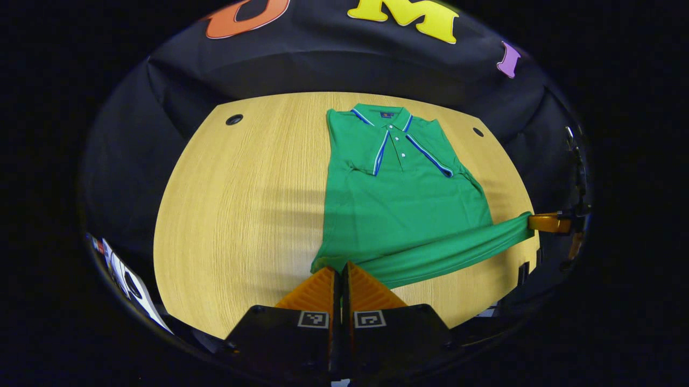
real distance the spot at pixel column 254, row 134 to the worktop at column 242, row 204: 19 cm
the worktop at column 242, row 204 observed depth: 24 cm
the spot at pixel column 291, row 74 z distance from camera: 37 cm
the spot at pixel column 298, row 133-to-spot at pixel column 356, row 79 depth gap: 8 cm
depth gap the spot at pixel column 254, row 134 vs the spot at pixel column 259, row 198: 7 cm
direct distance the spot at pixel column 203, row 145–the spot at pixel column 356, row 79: 48 cm
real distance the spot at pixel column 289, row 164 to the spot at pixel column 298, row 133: 9 cm
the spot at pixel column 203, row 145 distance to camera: 30 cm
